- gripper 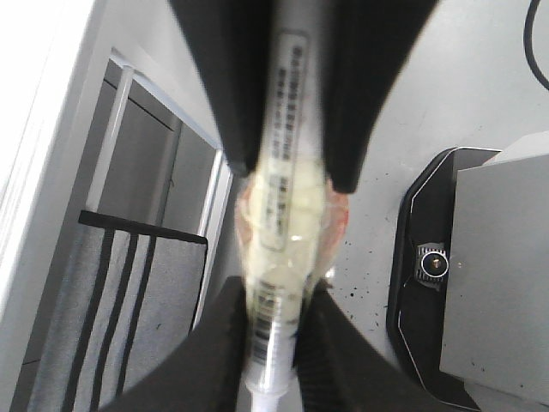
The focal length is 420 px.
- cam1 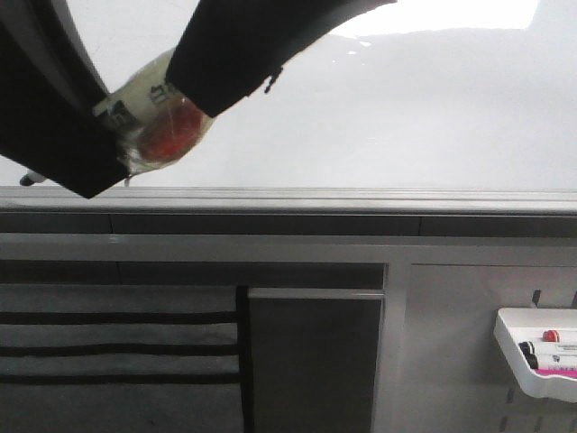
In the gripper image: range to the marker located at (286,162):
8 centimeters
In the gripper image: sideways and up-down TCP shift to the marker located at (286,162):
0 centimeters right, 5 centimeters up
